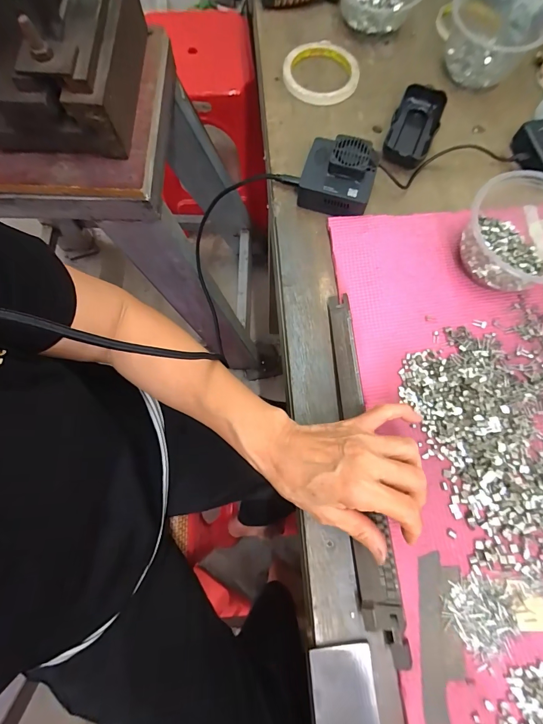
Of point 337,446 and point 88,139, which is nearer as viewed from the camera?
point 337,446

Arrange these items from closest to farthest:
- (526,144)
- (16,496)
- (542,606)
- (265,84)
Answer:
(16,496) → (542,606) → (526,144) → (265,84)

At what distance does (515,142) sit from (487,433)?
0.356 metres

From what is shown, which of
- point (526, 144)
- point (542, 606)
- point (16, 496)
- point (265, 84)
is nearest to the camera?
point (16, 496)

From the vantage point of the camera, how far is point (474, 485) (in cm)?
30.5

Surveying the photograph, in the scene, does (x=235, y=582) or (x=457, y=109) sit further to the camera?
(x=235, y=582)

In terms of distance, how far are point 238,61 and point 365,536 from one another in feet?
3.198

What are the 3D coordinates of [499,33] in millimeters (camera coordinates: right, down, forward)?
(320, -461, 467)

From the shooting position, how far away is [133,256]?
1.919 feet

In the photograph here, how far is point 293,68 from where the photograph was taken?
0.429 meters

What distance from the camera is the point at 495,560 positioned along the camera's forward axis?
292mm

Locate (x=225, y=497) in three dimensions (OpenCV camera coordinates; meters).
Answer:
(-0.070, 0.207, 0.531)

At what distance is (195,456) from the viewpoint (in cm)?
54.5

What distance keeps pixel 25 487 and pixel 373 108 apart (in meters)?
0.529

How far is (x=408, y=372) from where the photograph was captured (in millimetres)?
332

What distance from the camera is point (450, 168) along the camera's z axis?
40.8cm

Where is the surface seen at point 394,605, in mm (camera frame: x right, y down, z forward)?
(98, 194, 277)

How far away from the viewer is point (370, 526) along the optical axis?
0.901 feet

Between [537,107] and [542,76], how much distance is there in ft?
0.135

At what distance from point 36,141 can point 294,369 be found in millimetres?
439

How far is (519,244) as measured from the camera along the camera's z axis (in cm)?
35.7

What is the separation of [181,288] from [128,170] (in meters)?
0.240

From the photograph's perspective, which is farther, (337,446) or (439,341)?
(439,341)
